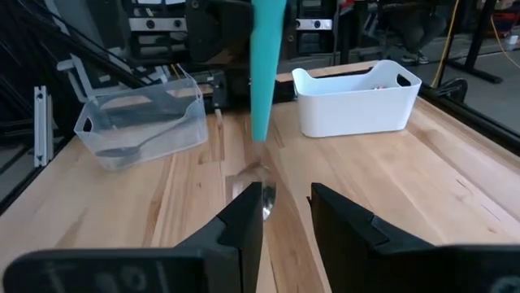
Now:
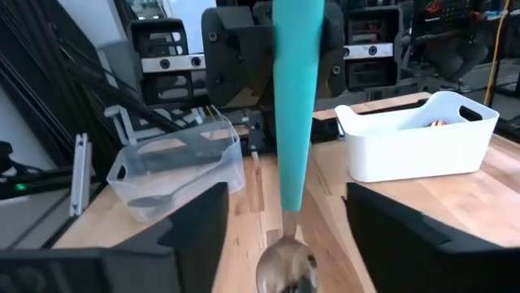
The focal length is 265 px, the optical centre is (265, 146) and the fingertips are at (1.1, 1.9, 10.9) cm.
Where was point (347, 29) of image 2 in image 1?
[298, 2]
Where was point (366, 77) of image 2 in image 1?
[311, 45]
